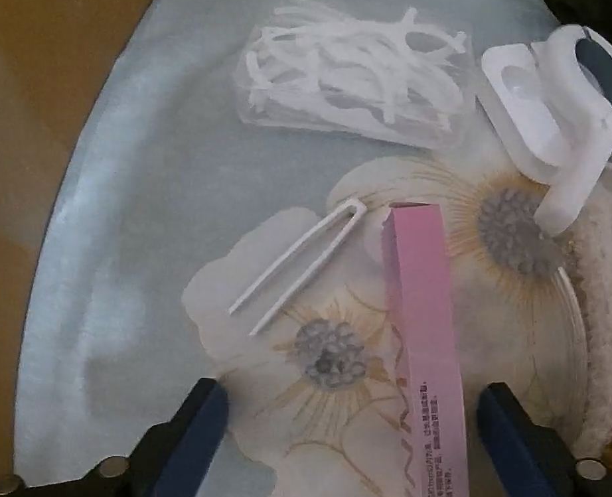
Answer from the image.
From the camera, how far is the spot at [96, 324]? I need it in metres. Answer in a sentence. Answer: In this image, the depth of the spot at [96, 324] is roughly 0.131m.
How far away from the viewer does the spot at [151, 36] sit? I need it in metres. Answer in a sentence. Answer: The spot at [151, 36] sits 0.173m from the camera.
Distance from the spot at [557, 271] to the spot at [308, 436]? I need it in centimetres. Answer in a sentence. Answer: The real-world distance between the spot at [308, 436] and the spot at [557, 271] is approximately 10.0cm.
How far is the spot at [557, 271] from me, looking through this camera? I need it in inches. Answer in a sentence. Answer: The depth of the spot at [557, 271] is 4.8in.
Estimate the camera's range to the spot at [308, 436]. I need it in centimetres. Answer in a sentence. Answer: The spot at [308, 436] lies at roughly 11.5cm from the camera.
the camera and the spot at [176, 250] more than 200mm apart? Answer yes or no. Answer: No.
